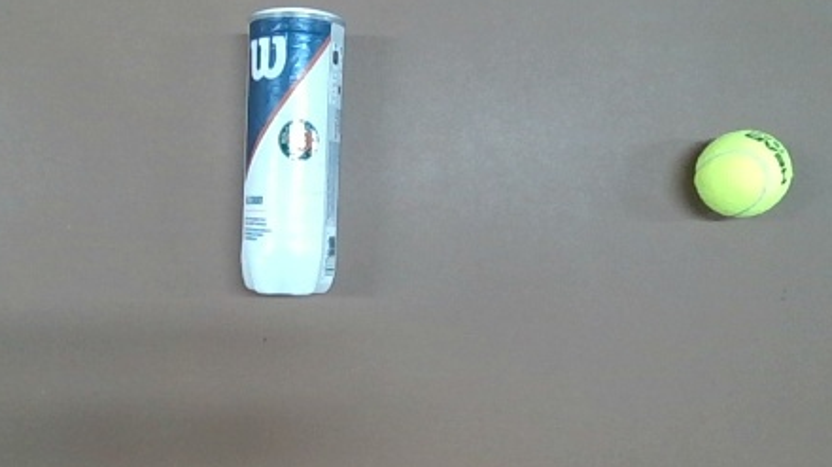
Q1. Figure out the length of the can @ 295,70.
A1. Approximately 20.9 cm

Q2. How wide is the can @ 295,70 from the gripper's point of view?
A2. Approximately 7.0 cm

